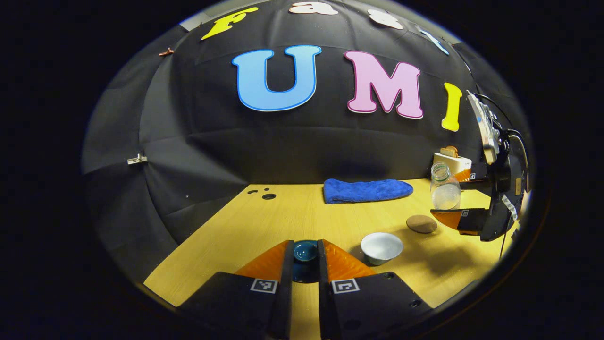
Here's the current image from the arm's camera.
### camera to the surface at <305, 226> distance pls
I'd say 37.2 cm.

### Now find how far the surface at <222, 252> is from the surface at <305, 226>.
Approximately 21.8 cm.

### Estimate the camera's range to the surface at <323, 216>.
That's 41.7 cm.

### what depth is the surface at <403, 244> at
Its depth is about 24.7 cm.

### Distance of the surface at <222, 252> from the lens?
Maybe 25.5 cm.

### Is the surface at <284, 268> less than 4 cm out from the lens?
No

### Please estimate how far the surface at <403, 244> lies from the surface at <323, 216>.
Somewhere around 23.9 cm.

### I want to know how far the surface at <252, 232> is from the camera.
Looks like 34.6 cm.

